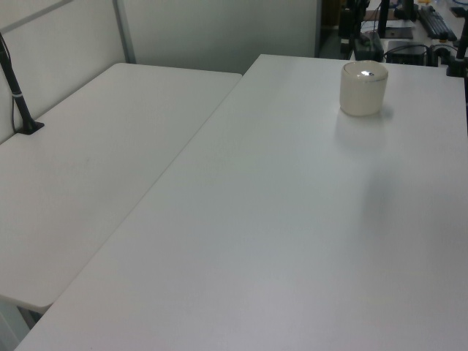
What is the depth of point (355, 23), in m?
0.96
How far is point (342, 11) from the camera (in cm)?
93.3
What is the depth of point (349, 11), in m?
0.93
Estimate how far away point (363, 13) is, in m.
1.00
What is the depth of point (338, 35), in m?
0.96
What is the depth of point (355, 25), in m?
0.96
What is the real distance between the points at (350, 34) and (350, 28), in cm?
1.6
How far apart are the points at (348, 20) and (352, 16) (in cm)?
1.0
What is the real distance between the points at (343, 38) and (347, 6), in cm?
6.6
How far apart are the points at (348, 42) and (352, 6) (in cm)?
7.4
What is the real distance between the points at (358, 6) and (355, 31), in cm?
9.2
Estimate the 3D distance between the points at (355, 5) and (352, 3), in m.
0.008
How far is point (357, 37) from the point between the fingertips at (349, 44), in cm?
4.4
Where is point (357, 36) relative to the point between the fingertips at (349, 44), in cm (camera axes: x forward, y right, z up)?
2.5, 2.4, 2.7
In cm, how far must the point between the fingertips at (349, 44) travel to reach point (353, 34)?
4.4
